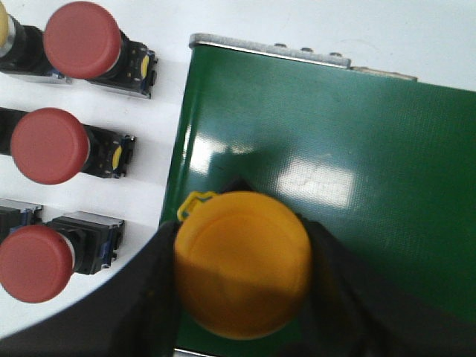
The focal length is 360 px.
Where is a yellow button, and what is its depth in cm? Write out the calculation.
Pixel: (243, 258)
Edges: (243, 192), (243, 338)
Size in pixels = 338 − 192 = 146 px
Physical size ≈ 4.0 cm
Distance = focal length × physical size / size in pixels = 360 × 4.0 / 146 = 9.9 cm
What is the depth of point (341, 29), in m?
0.248
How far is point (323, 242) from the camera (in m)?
0.104
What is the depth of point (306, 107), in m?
0.178
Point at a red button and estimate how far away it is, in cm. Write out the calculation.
Pixel: (82, 36)
Edges: (47, 22), (117, 57)
Size in pixels = √((117 − 47)² + (57 − 22)²) = 78 px
Physical size ≈ 3.7 cm
Distance = focal length × physical size / size in pixels = 360 × 3.7 / 78 = 17.1 cm
